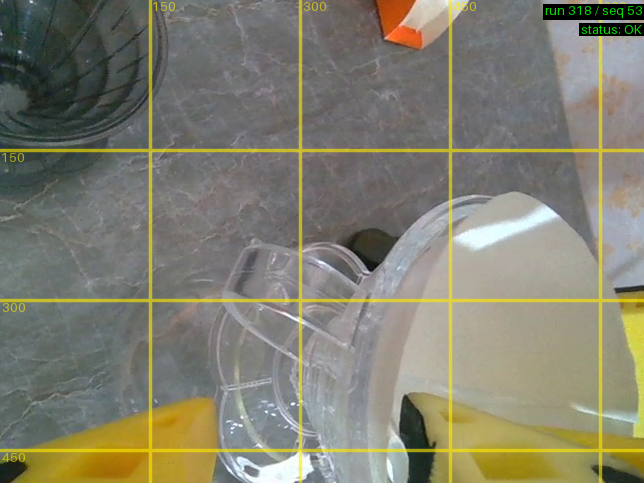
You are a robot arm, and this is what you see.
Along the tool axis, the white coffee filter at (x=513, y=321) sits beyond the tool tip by 7.3 cm.
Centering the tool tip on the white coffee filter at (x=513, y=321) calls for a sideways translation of 7.8 cm to the right.
